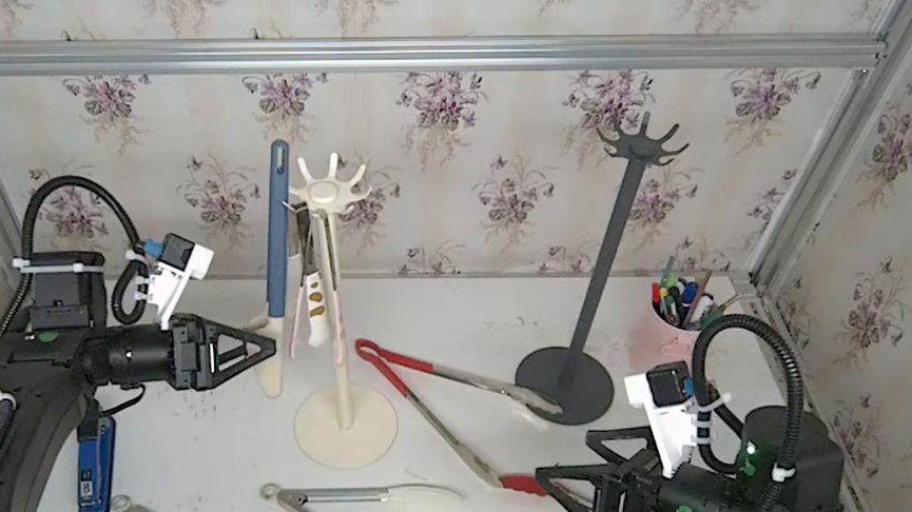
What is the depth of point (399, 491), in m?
0.96
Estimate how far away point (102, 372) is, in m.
0.67
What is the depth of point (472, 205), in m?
1.18
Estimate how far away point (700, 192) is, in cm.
117.3
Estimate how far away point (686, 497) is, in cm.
63.8
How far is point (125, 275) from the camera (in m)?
0.72
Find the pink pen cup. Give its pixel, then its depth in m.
(677, 301), 1.046 m
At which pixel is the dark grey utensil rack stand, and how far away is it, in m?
(566, 385), 1.085 m
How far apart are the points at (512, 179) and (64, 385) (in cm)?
76.8
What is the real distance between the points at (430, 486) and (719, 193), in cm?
64.0
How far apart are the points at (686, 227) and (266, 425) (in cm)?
72.3
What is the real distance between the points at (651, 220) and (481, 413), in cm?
43.5
